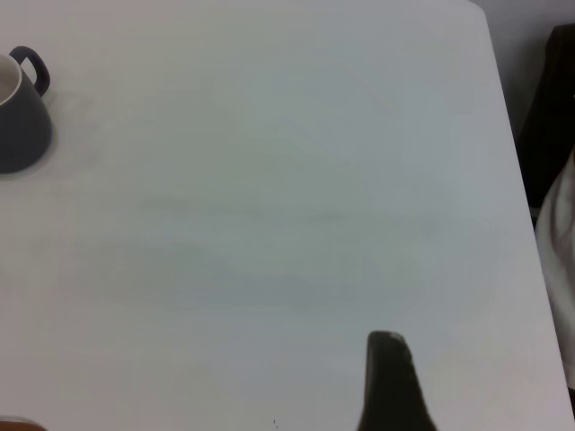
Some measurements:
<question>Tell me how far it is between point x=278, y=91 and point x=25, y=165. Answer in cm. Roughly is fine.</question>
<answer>Straight line: 27 cm.</answer>
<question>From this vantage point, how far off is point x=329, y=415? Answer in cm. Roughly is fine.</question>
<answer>Its depth is about 43 cm.</answer>
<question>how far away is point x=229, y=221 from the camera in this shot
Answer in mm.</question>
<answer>Point x=229, y=221 sits about 514 mm away.</answer>
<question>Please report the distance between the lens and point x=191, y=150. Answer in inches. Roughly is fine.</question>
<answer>Point x=191, y=150 sits about 22 in away.</answer>
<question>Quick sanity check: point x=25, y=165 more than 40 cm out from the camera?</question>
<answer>Yep.</answer>
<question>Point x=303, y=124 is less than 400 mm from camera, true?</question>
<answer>Nope.</answer>
